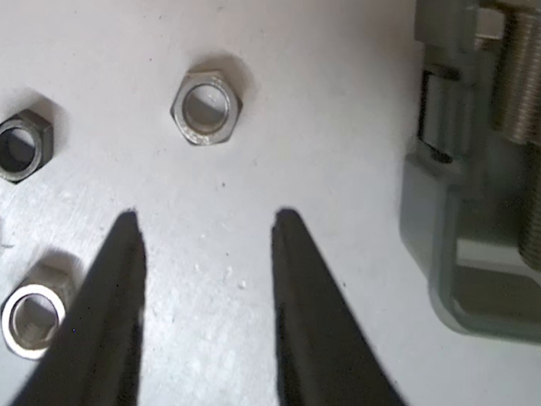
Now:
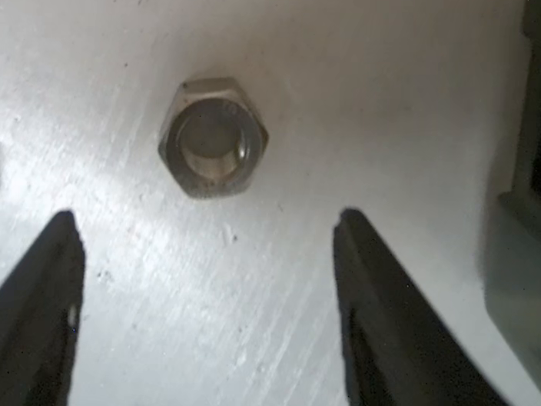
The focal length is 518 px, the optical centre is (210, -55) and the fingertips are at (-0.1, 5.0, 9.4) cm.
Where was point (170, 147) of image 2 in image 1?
[178, 115]
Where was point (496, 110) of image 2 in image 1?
[405, 95]
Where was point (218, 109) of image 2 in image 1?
[209, 91]
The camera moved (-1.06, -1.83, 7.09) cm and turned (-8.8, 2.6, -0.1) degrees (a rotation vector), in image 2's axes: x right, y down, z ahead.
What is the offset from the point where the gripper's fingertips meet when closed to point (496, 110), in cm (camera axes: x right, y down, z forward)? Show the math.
Match in image 1: (405, 95)
Lens distortion: small
Corrected for the turn = (405, 95) rotated by (8.8, -2.6, 0.1) degrees = (373, 10)
Shift in x = 373 - 496 = -123 px
Pixels from centre = 373 - 210 = 163 px
Depth = (focal length * move right - pixels from centre * move ahead) / shift = (518 * (-1.06) - 163 * 7.09) / (-123) = (-549.08 - 1155.67) / (-123) = -1704.75 / (-123) = 13.9 cm
Right of the camera ≈ 7.7 cm
Down from the camera ≈ 4.1 cm
From the fingertips = (right, down, depth) - fingertips = (7.7, 4.1, 13.9) - (-0.1, 5.0, 9.4) = (7.8, -0.9, 4.5) cm
Between the fingers? no
